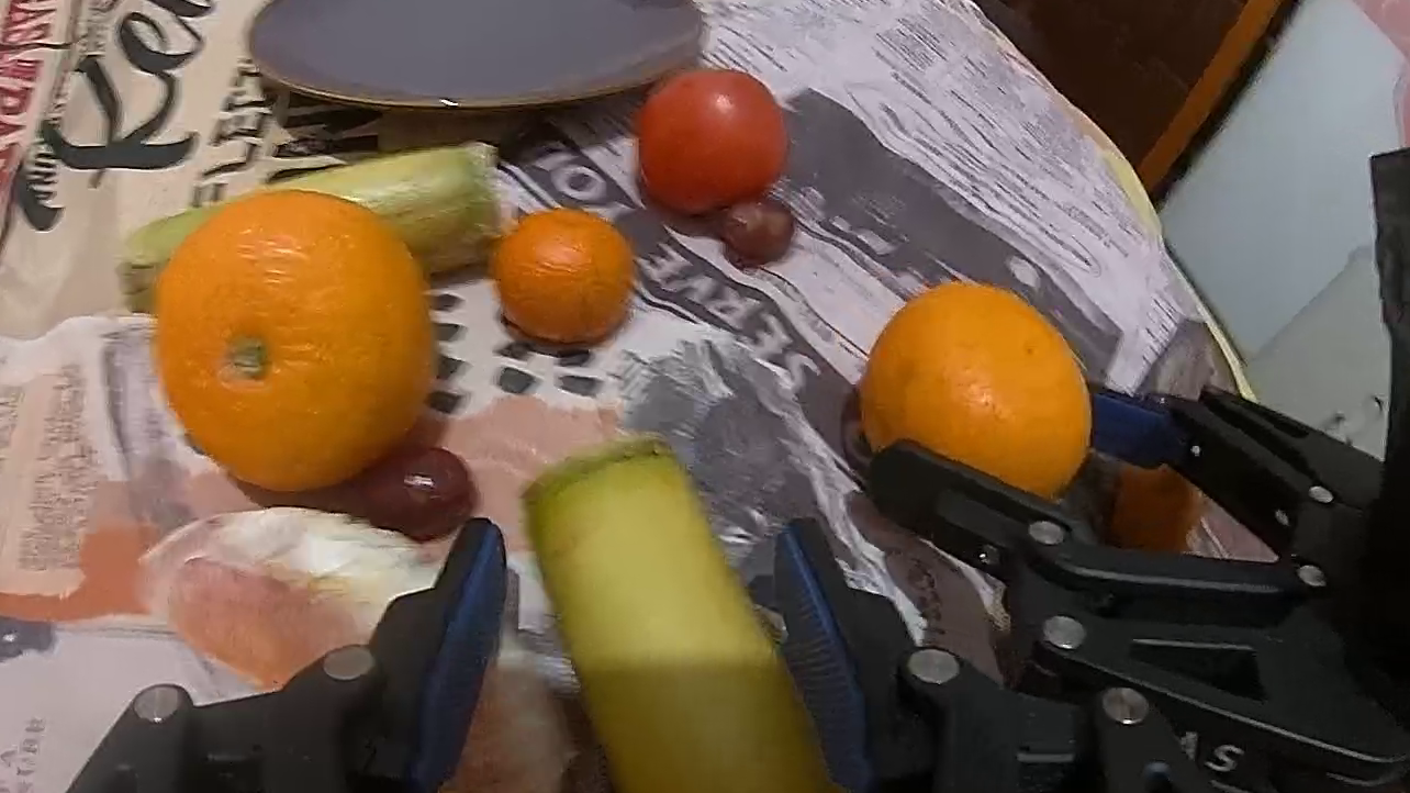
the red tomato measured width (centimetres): 5
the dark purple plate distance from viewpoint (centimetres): 27
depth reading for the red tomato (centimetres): 19
